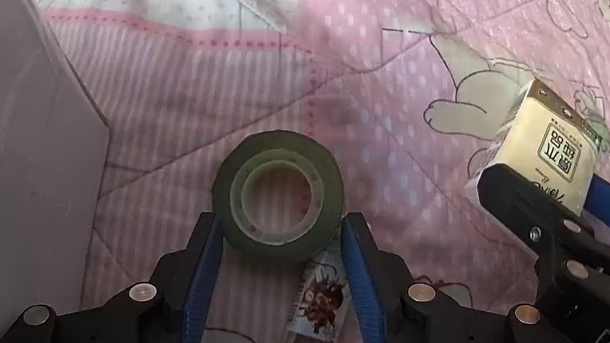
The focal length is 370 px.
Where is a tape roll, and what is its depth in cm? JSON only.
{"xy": [265, 151], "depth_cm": 12.7}
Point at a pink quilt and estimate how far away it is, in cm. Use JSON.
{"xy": [216, 2], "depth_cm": 16.9}
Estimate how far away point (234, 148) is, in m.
0.139
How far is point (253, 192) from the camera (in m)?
0.128
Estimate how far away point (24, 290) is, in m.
0.074
